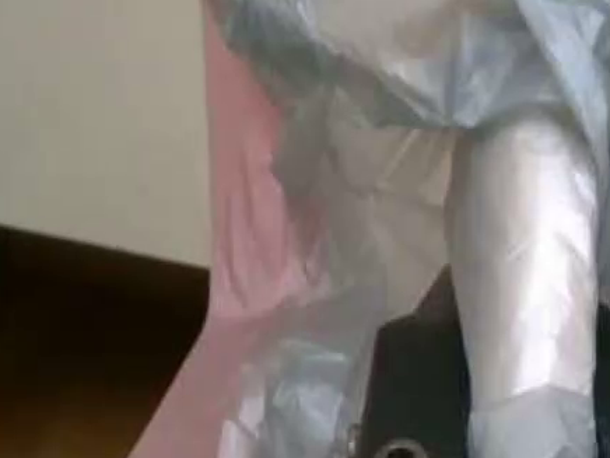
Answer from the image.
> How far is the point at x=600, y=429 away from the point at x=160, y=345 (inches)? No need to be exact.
About 24 inches.
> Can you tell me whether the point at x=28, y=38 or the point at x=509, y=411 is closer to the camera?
The point at x=509, y=411.
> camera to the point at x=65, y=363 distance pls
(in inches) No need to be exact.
About 26 inches.
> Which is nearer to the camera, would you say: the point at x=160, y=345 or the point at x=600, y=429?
The point at x=600, y=429.
